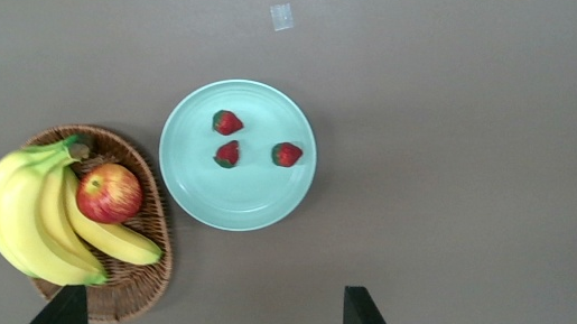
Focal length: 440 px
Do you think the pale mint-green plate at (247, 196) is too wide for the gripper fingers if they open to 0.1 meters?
Yes.
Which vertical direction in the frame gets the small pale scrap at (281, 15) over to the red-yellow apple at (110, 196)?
Down.
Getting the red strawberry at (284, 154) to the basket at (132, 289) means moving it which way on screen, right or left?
Left.
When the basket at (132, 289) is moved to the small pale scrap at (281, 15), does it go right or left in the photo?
Right.
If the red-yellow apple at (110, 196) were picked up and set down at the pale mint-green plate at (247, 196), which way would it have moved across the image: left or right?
Right.
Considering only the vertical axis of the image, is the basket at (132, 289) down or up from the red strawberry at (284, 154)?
Down.
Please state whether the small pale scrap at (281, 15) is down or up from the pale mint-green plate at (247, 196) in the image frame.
Up.
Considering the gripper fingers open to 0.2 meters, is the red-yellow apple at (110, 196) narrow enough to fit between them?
Yes.
